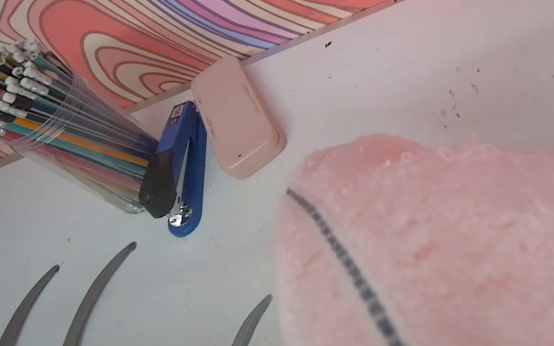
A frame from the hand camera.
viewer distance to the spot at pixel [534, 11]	0.383 m
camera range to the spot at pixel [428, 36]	0.438 m
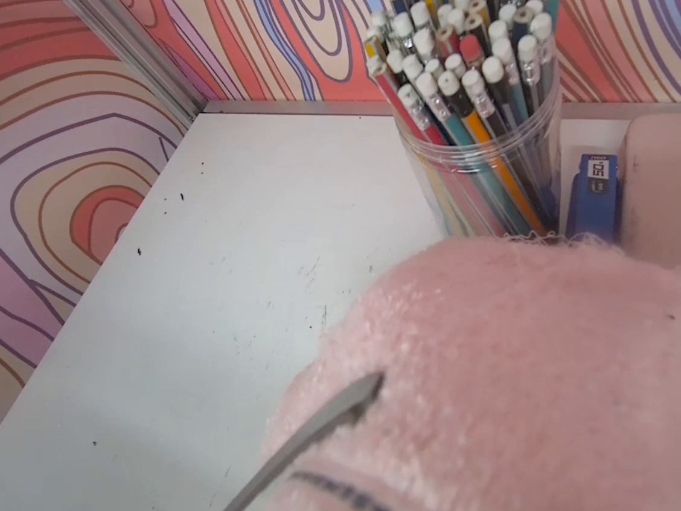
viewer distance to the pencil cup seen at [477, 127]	0.165 m
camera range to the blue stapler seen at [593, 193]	0.244 m
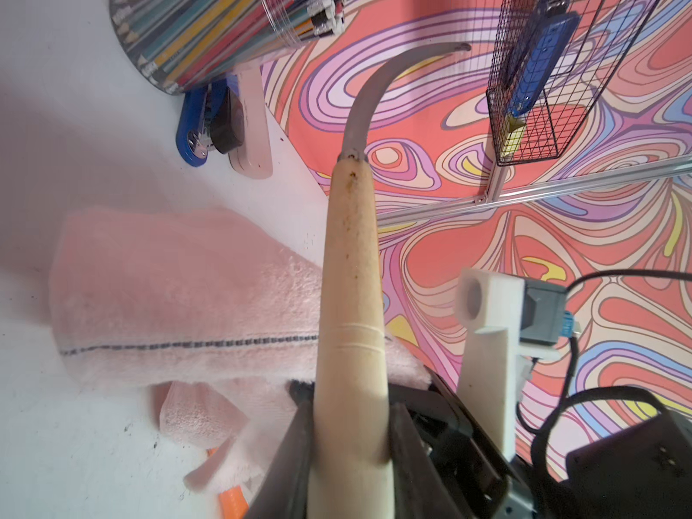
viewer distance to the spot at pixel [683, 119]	0.643 m
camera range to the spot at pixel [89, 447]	0.190 m
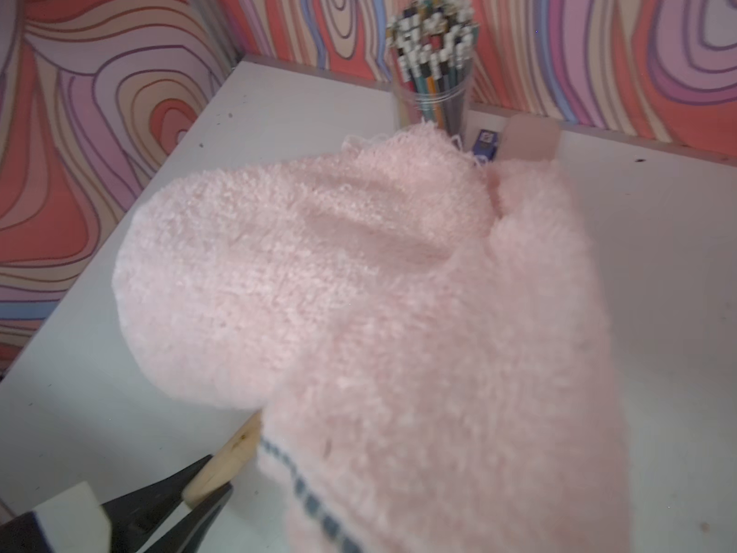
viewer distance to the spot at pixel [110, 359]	0.426 m
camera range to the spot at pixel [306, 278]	0.086 m
